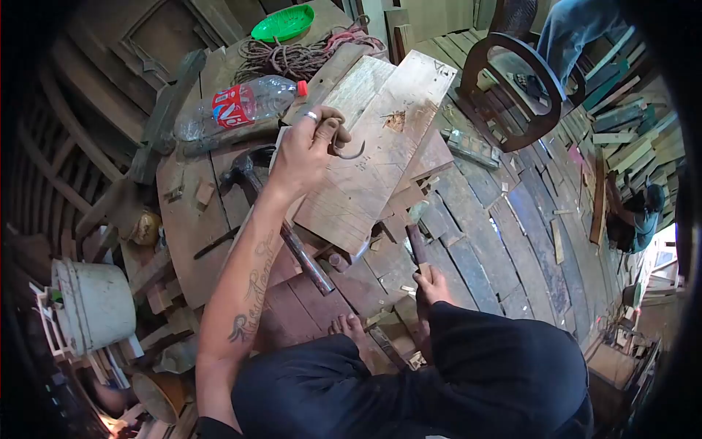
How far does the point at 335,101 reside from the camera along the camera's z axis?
39.1 centimetres

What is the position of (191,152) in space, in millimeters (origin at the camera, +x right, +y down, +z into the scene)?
(-371, -171, 420)

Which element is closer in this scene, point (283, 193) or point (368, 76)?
point (283, 193)

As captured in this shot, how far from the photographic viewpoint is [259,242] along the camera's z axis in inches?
9.70

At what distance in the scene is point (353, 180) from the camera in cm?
36.8

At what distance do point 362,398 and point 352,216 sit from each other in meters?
0.27

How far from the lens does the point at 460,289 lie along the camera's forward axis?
39.69 inches

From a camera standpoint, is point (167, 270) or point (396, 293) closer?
point (167, 270)

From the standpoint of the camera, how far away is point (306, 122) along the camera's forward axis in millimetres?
255

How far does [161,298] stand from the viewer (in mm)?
487

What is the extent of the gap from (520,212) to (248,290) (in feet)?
4.39

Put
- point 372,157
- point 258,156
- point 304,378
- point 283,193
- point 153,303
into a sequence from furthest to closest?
1. point 153,303
2. point 258,156
3. point 372,157
4. point 283,193
5. point 304,378

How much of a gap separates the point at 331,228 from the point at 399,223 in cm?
54.1

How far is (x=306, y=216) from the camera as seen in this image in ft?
1.20

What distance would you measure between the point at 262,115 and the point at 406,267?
0.91m

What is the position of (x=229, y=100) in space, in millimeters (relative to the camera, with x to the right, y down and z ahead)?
(-232, -242, 345)

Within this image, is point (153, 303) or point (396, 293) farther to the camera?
point (396, 293)

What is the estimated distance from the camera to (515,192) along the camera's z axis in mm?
1016

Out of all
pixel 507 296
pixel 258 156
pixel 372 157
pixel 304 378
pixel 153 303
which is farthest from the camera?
pixel 507 296

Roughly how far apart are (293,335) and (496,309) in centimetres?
112.0

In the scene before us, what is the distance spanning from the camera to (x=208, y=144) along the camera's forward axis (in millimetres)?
394

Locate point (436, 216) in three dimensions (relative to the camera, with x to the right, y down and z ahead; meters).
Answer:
(0.418, -0.037, 1.017)

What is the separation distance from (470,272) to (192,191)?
1.18 metres
